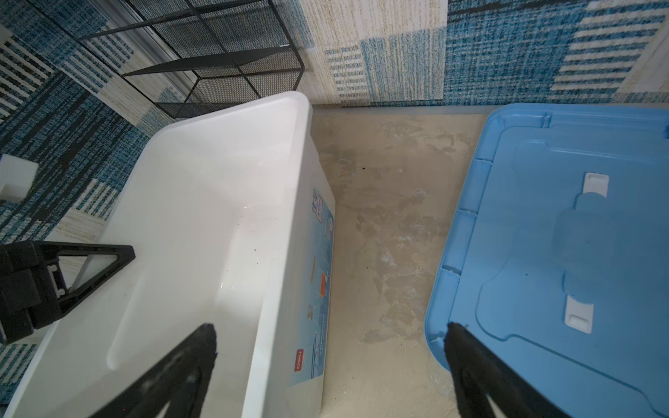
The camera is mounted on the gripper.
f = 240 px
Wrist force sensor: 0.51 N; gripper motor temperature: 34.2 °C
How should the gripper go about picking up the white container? Grip it by the rim of one wall and lift slowly so it doesn't tip.
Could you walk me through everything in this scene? A large, empty white plastic bin stands on the left with a colourful label on its outer side, and a blue plastic lid lies on the right. Between them is a bare beige surface with worn-looking patches, with blue and cream patterned material around it and a black wire mesh rack near the top. Dark gripper parts show at the bottom and a black clip-like piece is at the left edge.
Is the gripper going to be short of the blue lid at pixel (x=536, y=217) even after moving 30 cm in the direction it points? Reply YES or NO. NO.
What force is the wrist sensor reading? 0.51 N
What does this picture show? It shows a gripper's view of an empty white plastic bin beside a blue plastic lid, with blue and cream patterned material around them.
